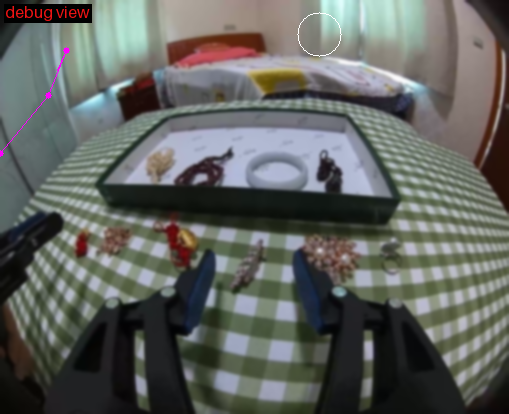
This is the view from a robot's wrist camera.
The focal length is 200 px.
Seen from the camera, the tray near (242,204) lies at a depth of 16.8 centimeters.
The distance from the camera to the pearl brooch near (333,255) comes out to 13.3 centimeters.
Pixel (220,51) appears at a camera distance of 168.5 centimeters.
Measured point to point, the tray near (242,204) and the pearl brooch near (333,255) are 8.5 centimeters apart.
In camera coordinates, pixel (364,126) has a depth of 32.4 centimeters.
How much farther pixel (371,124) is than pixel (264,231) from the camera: 15.9 centimeters.
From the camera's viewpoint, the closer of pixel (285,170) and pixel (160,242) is pixel (160,242).
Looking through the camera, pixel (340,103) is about 47.5 centimeters away.
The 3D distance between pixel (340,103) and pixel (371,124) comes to 19.6 centimeters.
